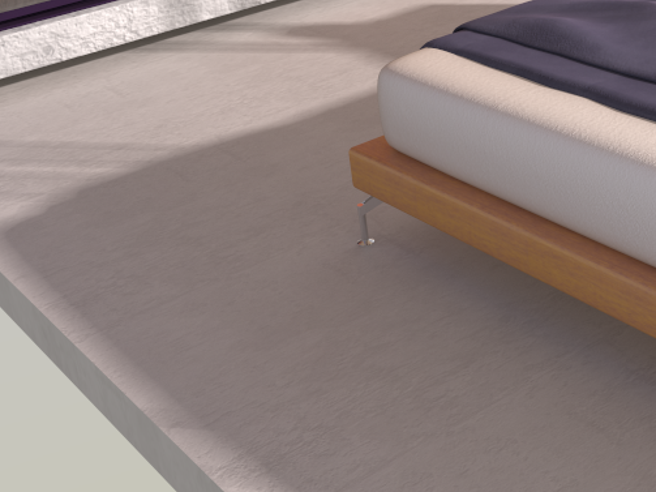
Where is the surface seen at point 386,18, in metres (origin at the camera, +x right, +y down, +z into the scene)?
(0.28, -1.07, 5.41)

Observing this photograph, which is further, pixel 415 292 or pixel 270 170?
pixel 270 170

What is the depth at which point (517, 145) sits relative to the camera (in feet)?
8.91

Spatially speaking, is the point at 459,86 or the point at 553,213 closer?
the point at 553,213

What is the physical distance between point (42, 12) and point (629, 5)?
9.35 feet

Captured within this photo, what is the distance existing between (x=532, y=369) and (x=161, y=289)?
1.15 metres

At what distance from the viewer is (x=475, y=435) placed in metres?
2.59

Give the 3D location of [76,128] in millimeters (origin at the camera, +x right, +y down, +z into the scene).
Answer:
(-979, -462, 4609)

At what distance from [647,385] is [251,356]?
99 centimetres

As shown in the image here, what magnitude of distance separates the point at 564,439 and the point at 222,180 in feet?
5.97

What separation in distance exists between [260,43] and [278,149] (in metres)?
1.28

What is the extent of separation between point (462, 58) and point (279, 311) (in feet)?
2.78

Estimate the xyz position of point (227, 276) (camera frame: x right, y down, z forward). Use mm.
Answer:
(-286, 84, 3387)

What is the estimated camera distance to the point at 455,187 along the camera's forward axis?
300 centimetres

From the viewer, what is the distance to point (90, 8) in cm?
514

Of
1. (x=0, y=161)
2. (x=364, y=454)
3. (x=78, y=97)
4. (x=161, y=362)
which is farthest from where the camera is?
(x=78, y=97)

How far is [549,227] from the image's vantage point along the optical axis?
274cm

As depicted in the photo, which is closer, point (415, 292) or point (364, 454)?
point (364, 454)

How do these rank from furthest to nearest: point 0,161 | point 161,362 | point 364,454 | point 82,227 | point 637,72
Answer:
point 0,161
point 82,227
point 161,362
point 637,72
point 364,454

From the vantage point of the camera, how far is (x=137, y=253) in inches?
141

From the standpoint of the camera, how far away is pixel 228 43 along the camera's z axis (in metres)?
5.36

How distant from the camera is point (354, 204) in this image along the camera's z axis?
3.70 meters

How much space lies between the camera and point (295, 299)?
10.6ft
